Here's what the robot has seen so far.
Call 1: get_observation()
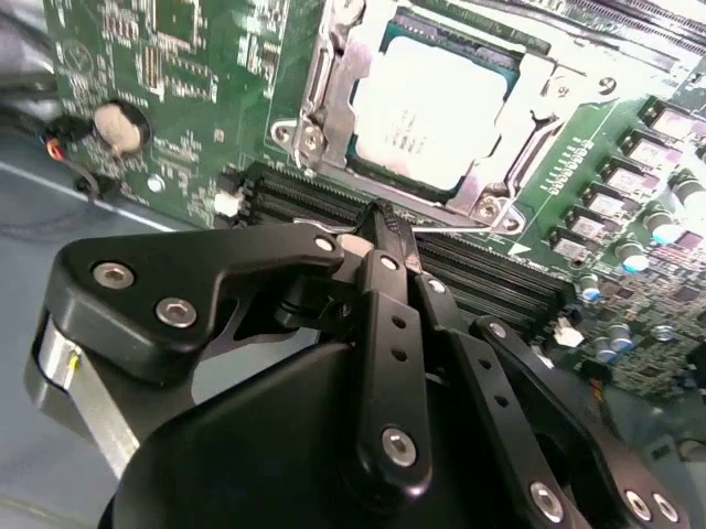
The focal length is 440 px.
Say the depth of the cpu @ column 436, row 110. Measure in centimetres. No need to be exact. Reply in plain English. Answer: The distance from the camera to the cpu @ column 436, row 110 is 14 cm.
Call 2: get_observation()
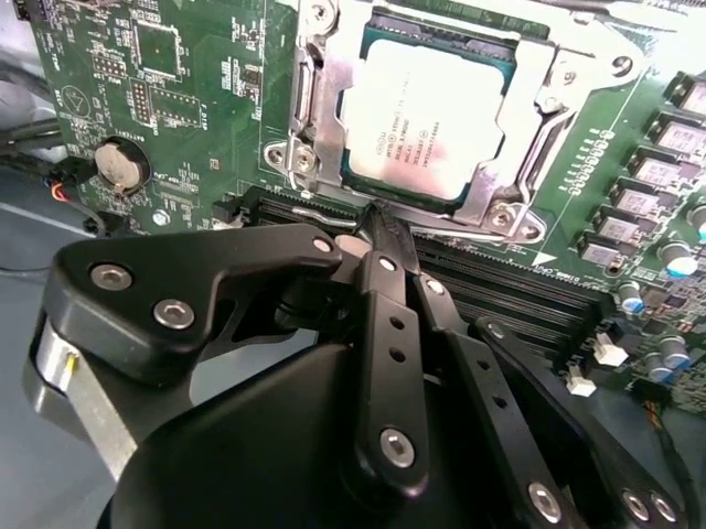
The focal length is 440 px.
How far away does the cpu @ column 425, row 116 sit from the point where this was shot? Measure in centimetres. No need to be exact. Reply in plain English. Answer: From the lens, the cpu @ column 425, row 116 is about 13 cm away.
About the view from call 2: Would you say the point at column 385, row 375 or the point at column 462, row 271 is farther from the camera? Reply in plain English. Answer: Of the pair the point at column 385, row 375 and the point at column 462, row 271, the one farther out is the point at column 462, row 271.
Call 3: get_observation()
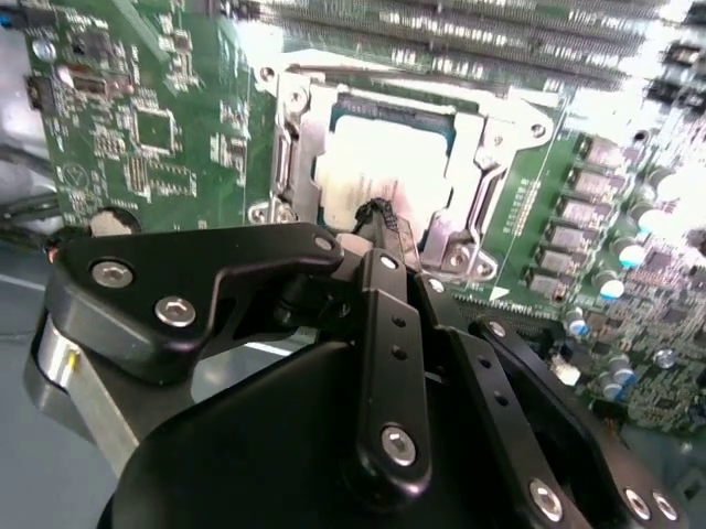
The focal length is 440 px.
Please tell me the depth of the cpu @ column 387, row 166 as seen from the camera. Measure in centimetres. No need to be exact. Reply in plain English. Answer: The image puts the cpu @ column 387, row 166 at a depth of 15 cm.
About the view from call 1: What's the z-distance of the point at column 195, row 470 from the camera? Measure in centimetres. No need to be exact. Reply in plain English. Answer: The distance between the lens and the point at column 195, row 470 is 6 cm.
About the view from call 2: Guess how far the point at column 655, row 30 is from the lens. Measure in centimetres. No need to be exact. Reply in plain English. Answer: The range from the camera to the point at column 655, row 30 is 11 cm.
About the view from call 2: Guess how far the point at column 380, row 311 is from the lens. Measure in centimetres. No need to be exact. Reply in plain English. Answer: Along the camera's viewing axis, the point at column 380, row 311 is 10 cm out.
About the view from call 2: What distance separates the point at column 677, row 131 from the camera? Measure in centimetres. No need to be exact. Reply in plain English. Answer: Relative to the camera, the point at column 677, row 131 sits at a depth of 12 cm.
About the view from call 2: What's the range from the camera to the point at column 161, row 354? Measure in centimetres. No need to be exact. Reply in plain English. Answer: The distance from the camera to the point at column 161, row 354 is 7 cm.
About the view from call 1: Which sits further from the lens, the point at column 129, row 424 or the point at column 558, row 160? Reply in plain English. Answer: Of the two, the point at column 558, row 160 and the point at column 129, row 424, the farther is the point at column 558, row 160.
